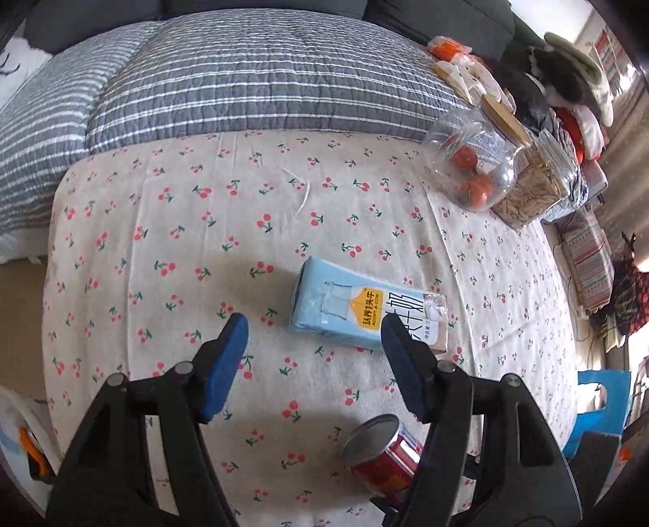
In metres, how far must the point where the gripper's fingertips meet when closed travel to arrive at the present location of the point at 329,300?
0.025

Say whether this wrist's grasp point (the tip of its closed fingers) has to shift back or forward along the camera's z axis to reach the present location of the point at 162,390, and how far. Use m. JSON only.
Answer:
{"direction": "back", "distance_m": 0.070}

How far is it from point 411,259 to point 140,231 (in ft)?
0.812

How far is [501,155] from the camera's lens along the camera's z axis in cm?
20.9

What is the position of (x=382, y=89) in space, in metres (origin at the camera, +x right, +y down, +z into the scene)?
(0.088, -0.216, 0.263)

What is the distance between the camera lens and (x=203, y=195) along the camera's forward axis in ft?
0.656

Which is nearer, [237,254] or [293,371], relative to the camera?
[293,371]

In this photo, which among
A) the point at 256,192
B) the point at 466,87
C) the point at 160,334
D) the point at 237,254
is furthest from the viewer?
the point at 466,87

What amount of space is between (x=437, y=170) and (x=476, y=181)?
50mm

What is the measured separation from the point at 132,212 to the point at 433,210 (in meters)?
0.302

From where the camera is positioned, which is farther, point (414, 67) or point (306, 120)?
point (414, 67)

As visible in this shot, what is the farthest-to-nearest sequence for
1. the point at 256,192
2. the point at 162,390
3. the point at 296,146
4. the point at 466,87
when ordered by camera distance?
the point at 466,87
the point at 296,146
the point at 256,192
the point at 162,390

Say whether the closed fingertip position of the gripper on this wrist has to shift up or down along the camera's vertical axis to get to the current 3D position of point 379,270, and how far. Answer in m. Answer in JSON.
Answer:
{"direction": "up", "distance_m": 0.021}

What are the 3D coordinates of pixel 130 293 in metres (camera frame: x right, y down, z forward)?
(-0.142, 0.029, 0.153)

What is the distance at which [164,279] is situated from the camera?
0.166 metres

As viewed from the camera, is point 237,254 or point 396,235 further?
point 396,235

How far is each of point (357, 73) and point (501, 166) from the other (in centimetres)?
21.2

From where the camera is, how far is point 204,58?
0.216 metres

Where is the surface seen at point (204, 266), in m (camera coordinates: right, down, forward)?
(-0.084, 0.008, 0.178)

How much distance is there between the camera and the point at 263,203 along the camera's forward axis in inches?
8.30

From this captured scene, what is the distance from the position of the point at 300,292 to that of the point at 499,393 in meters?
0.123

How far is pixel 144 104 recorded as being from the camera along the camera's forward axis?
0.644 ft

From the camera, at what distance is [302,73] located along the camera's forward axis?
24.2 centimetres

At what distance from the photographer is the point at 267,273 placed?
188 millimetres

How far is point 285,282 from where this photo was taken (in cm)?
18.9

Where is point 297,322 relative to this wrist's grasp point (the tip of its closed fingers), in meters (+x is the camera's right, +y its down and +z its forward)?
(-0.010, 0.005, 0.014)

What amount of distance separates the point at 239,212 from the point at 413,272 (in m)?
0.165
